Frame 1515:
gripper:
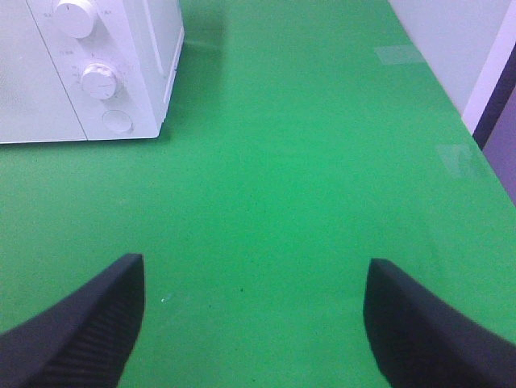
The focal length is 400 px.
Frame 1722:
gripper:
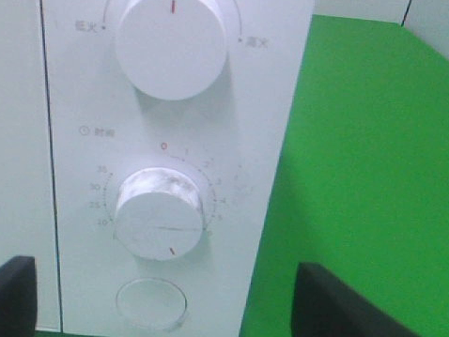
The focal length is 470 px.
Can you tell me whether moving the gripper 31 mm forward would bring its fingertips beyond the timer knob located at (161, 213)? no
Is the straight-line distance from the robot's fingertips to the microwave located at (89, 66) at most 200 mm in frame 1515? no
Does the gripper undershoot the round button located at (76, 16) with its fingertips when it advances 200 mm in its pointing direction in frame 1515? yes
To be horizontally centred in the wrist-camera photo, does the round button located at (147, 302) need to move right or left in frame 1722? right
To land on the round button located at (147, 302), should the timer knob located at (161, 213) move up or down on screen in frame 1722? down
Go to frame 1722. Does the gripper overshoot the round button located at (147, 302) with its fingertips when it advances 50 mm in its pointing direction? no
